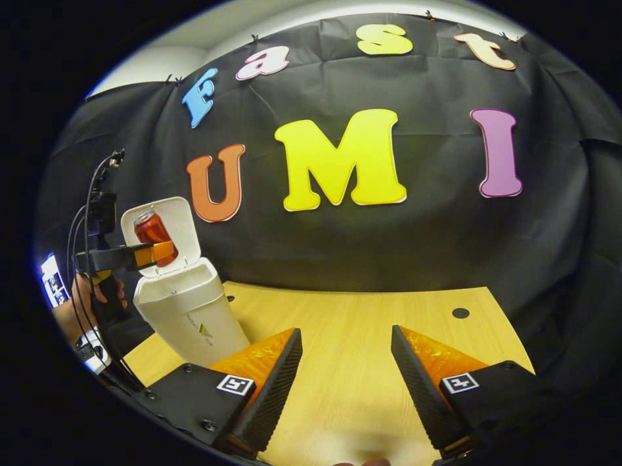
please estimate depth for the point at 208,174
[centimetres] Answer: 73.3 cm
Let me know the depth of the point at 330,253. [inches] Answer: 25.8 in
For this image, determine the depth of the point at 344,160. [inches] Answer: 21.4 in
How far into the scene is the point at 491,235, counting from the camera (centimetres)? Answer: 44.9 cm
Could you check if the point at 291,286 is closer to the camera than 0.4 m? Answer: Nope
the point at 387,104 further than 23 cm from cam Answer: Yep
